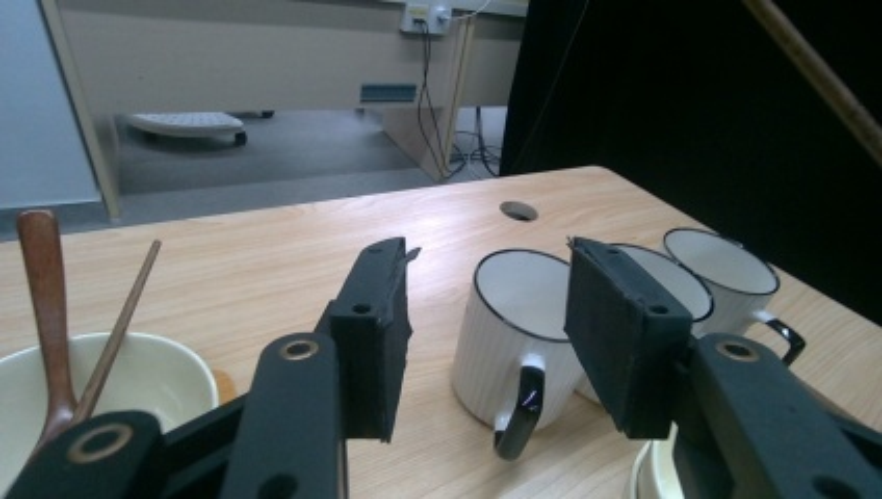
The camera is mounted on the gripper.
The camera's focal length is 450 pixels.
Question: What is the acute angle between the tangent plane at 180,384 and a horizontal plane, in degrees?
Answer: roughly 71 deg

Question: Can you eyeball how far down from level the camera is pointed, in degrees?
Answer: roughly 34 deg

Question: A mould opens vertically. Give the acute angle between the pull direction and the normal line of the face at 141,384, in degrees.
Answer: roughly 69 deg

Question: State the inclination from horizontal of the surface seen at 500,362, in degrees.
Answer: roughly 89 deg

